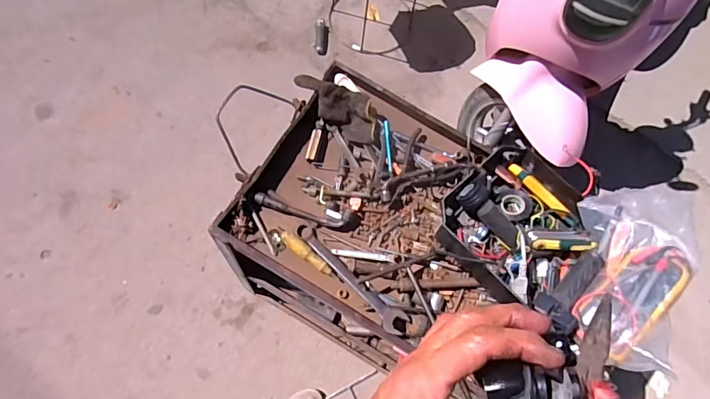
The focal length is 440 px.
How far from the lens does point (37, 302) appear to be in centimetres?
126.1

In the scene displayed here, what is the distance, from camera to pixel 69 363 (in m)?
1.22

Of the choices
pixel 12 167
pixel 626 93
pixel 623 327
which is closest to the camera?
pixel 623 327

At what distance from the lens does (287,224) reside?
0.75 meters

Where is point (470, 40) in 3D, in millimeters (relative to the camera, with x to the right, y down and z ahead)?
(438, -605, 1684)

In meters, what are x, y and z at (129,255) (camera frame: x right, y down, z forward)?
(-0.685, 0.169, 1.348)

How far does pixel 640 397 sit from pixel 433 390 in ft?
4.63

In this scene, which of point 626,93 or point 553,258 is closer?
point 553,258

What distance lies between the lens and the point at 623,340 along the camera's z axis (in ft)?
2.00

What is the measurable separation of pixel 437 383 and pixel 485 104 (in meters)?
1.27

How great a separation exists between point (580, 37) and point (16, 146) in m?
1.65

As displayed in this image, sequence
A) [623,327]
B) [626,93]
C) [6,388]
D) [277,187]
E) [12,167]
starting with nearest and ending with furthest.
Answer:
[623,327], [277,187], [6,388], [12,167], [626,93]

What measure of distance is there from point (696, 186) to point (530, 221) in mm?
1192

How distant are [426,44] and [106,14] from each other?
1.21 metres

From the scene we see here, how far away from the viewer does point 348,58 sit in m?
1.68

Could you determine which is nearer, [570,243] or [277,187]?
[570,243]

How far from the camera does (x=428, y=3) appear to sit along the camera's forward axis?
176.2 cm

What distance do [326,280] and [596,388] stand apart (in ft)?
1.56

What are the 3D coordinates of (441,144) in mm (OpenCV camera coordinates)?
(162, -103, 832)

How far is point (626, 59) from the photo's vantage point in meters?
1.11

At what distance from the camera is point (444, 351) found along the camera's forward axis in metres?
0.26

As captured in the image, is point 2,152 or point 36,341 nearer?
point 36,341

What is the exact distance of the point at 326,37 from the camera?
1675mm
